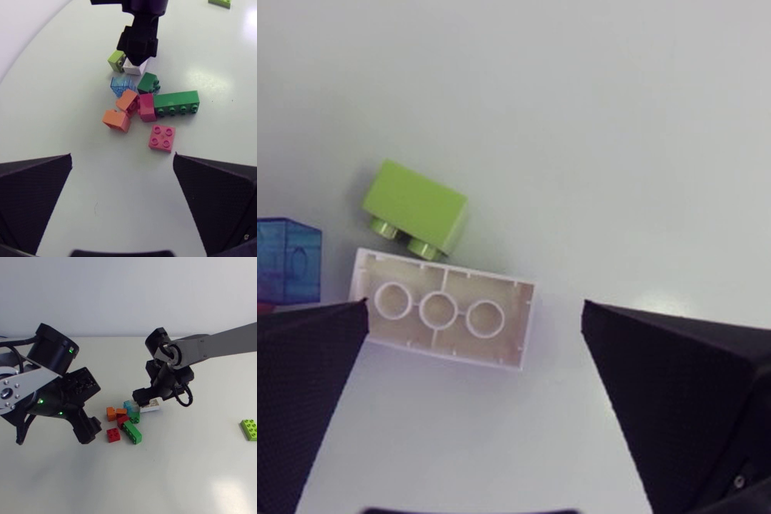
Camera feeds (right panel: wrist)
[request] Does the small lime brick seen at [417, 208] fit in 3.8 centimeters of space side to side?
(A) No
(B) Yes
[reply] (B)
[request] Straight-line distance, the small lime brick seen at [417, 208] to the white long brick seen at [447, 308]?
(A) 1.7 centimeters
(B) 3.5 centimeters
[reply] (B)
